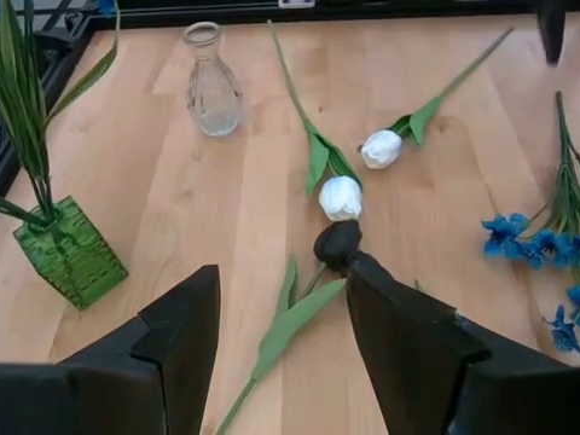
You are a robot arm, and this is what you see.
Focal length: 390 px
### In the picture, is moving to the green vase from the centre a move away from or towards the left edge?
towards

### If the green vase were dragged vertically to the bottom of the photo, would the bottom-left quarter contain it?
yes

